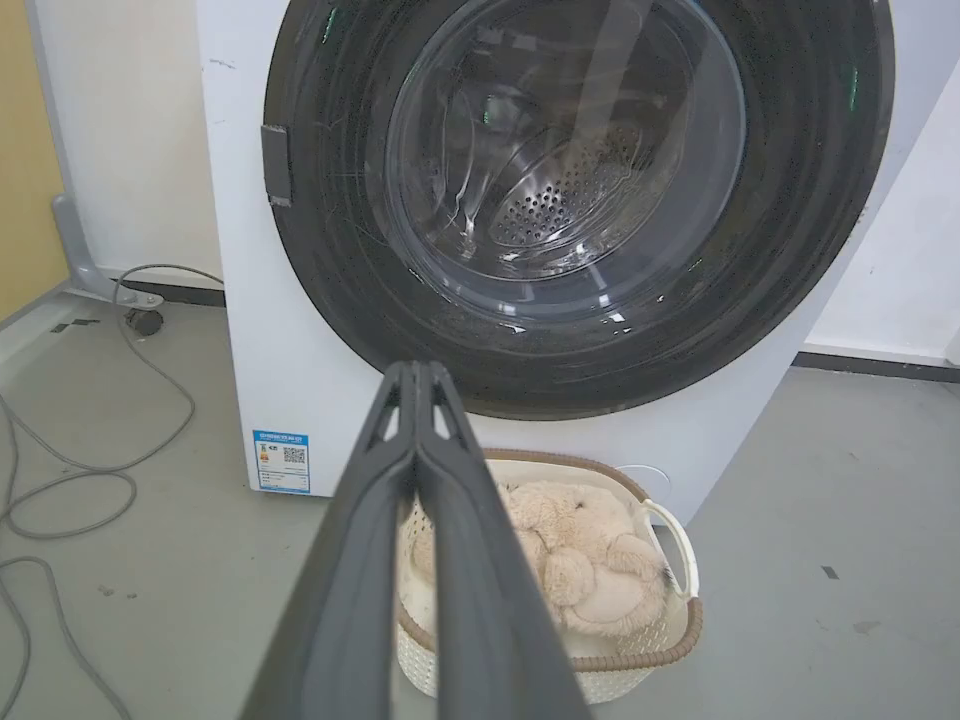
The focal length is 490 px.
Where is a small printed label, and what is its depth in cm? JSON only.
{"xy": [282, 451], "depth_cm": 62.0}
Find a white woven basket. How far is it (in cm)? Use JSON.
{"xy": [615, 663], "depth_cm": 41.3}
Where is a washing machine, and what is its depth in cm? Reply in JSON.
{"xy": [637, 231], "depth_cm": 49.7}
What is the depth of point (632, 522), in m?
0.539
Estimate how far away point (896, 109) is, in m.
0.381
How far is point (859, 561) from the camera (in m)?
0.691
